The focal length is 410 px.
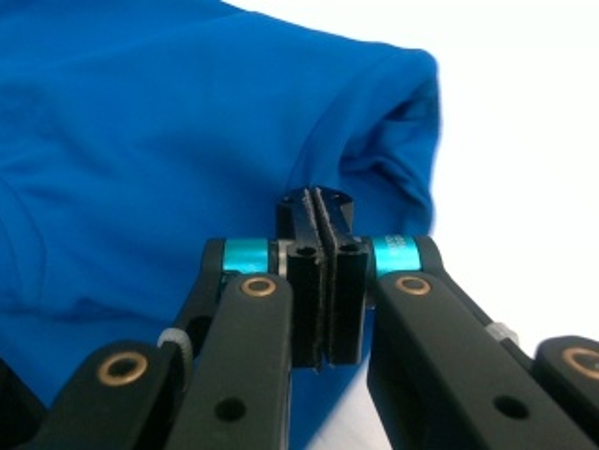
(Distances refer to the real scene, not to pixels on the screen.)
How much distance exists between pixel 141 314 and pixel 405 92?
117 millimetres

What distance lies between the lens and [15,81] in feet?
0.509

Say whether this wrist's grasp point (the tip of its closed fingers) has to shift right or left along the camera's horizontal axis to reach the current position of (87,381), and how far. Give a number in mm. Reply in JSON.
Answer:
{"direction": "left", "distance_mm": 28}

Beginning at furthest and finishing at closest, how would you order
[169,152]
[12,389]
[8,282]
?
[12,389], [169,152], [8,282]

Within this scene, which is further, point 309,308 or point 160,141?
point 160,141

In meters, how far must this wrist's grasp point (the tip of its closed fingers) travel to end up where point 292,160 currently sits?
0.035

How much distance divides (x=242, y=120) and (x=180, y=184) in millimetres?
31

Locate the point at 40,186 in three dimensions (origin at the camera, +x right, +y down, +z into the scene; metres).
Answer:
(-0.094, -0.014, 0.140)

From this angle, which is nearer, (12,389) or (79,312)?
(79,312)

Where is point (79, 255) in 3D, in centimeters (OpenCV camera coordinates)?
(-7.4, 1.0, 13.2)

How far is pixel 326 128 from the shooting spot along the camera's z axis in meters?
0.135

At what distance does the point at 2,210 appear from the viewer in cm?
13.1

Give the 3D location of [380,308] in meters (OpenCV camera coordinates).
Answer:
(0.014, 0.014, 0.072)

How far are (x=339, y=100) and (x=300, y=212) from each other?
55 millimetres

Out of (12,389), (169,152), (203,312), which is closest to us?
(203,312)

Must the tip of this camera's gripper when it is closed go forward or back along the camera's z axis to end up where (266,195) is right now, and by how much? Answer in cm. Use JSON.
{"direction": "forward", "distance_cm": 2.5}

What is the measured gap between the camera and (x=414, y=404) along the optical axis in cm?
6.3

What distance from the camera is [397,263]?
0.283 ft

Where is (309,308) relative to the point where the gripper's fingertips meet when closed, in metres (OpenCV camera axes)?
(0.002, 0.011, -0.029)

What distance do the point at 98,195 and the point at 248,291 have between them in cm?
9.6

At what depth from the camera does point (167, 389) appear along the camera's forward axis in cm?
5.4

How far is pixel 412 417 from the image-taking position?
0.209 ft

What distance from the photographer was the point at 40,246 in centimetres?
12.9

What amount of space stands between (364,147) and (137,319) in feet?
0.319

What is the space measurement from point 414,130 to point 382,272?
8.2 centimetres

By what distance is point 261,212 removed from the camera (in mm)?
140
